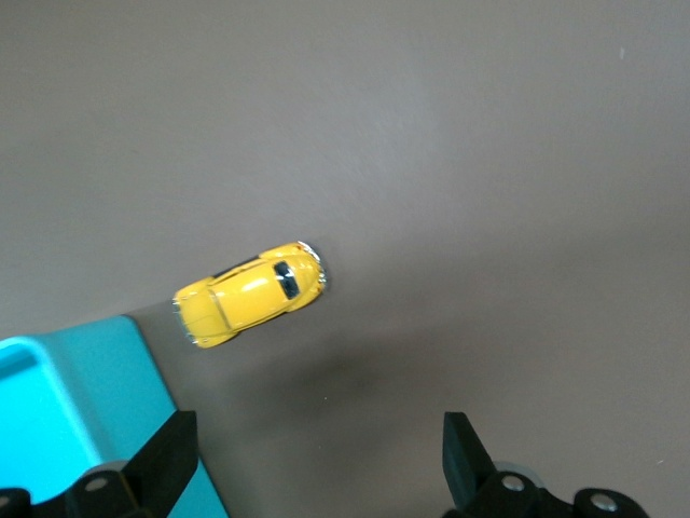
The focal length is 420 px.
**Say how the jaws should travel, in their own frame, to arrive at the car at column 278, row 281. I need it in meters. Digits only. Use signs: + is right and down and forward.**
-0.036, -0.041, +0.118

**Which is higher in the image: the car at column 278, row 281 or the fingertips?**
the car at column 278, row 281

